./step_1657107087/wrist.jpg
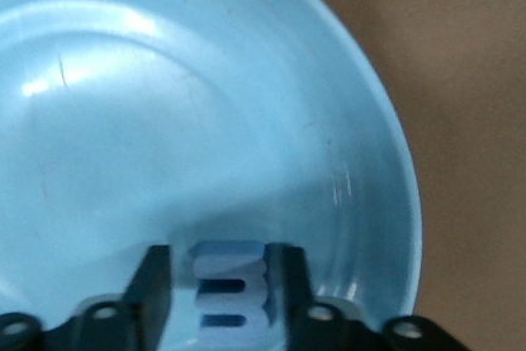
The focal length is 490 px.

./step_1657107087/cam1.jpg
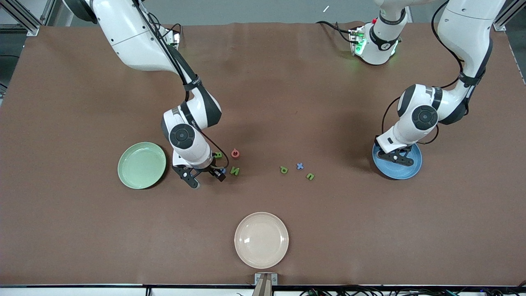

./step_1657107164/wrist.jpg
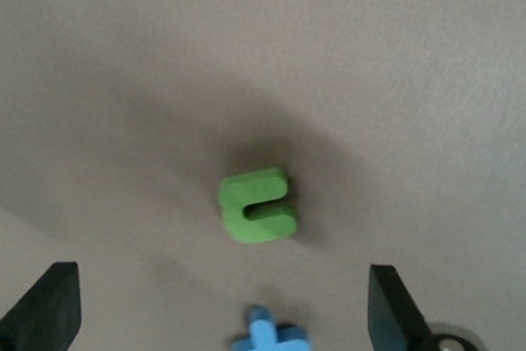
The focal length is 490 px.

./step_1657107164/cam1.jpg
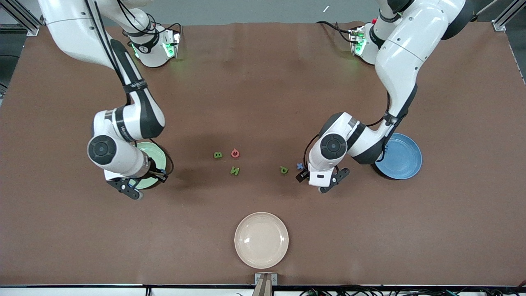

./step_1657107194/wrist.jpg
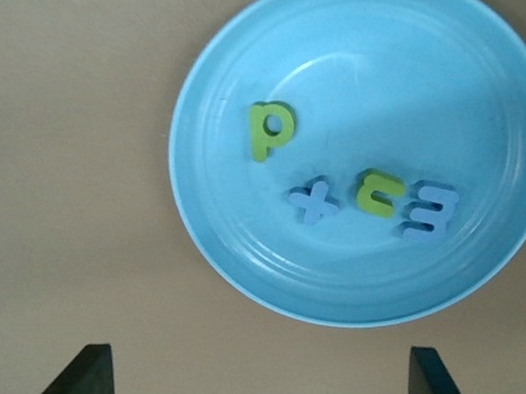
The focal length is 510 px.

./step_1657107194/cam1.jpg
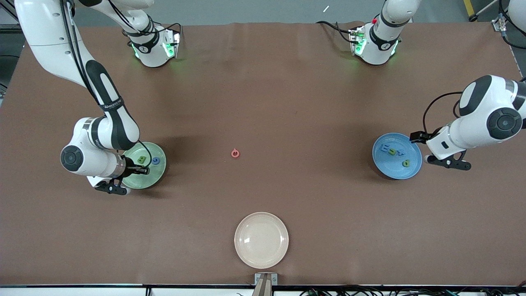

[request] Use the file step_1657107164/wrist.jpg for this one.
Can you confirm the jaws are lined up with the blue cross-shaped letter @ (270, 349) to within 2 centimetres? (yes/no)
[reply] no
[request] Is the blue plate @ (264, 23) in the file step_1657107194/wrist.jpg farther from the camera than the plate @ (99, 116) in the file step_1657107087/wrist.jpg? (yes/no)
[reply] yes
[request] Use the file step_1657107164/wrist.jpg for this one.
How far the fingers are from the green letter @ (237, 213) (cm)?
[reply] around 2.6 centimetres
